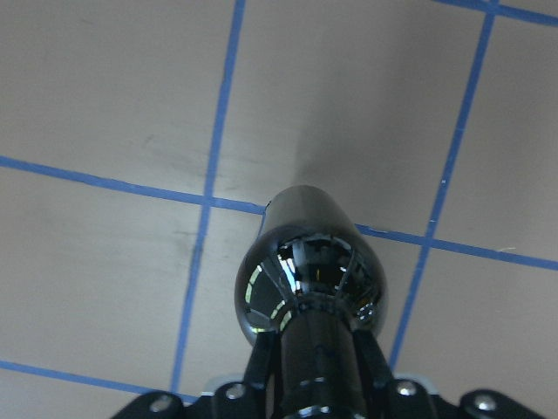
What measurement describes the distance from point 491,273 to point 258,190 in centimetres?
27.1

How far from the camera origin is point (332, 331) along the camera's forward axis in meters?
0.14

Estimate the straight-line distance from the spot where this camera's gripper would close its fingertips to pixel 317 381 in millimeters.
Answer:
45

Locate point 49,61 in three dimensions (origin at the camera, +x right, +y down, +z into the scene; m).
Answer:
(-0.234, -0.147, 0.402)

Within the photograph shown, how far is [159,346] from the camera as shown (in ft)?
1.51

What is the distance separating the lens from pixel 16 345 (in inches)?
18.20

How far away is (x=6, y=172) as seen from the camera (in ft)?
1.39

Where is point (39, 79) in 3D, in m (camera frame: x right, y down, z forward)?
(-0.245, -0.130, 0.405)

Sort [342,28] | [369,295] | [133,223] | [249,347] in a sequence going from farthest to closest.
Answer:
[249,347] > [133,223] > [342,28] > [369,295]

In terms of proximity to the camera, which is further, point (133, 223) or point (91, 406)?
point (91, 406)

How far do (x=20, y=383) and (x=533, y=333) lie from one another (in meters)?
0.60

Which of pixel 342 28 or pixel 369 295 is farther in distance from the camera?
pixel 342 28

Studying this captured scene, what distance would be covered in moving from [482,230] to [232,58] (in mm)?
318

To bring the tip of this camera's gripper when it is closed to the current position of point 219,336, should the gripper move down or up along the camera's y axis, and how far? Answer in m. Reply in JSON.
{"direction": "down", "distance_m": 0.087}

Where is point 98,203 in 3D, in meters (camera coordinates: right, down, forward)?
(-0.196, -0.005, 0.430)

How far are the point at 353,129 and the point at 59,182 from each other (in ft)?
1.03

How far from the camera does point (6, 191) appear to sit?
42.8cm

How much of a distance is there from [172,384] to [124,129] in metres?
0.29

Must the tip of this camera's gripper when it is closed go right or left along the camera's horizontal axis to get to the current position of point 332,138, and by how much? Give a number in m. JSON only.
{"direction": "right", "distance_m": 0.039}

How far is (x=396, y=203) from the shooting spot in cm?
42.9

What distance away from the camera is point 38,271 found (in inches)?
17.52

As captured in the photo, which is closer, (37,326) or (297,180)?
(297,180)

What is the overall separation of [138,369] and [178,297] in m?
0.10

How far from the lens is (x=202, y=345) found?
18.16 inches

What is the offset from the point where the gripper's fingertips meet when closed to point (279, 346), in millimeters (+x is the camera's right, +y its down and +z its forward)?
(-13, -7, -8)

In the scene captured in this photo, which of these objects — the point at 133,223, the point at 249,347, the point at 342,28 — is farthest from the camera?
the point at 249,347

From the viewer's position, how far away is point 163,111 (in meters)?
0.41
